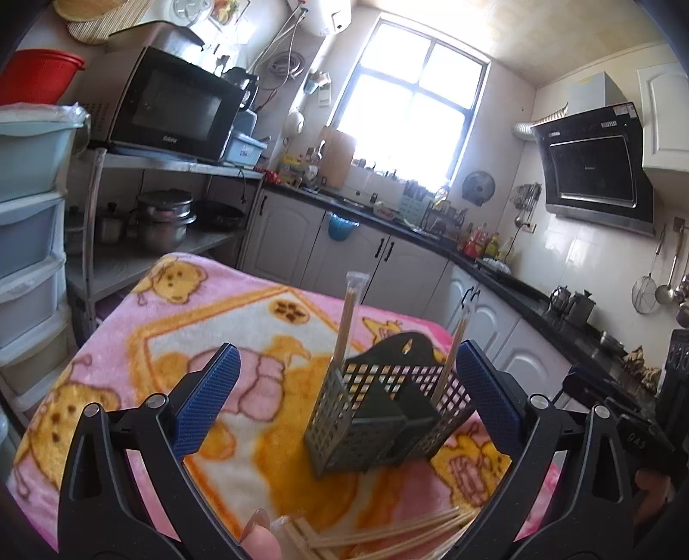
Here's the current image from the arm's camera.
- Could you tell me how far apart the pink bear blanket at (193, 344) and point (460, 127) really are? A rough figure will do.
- 247 cm
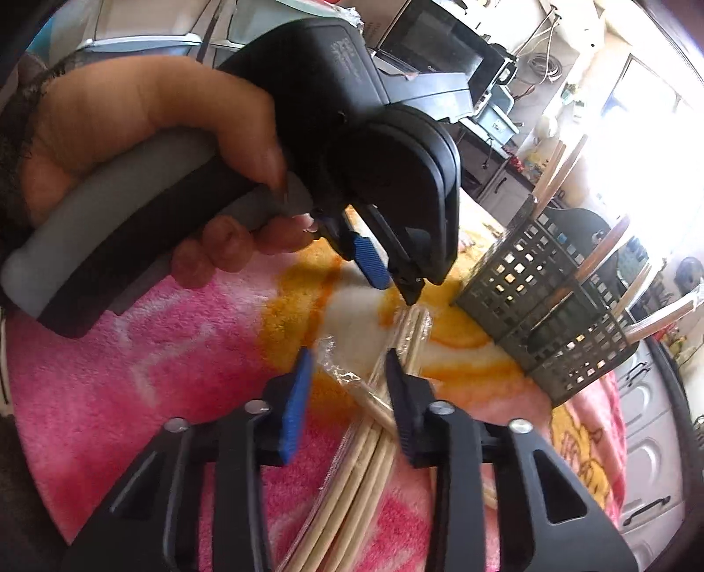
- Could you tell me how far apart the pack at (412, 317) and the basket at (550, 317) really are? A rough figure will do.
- 13 cm
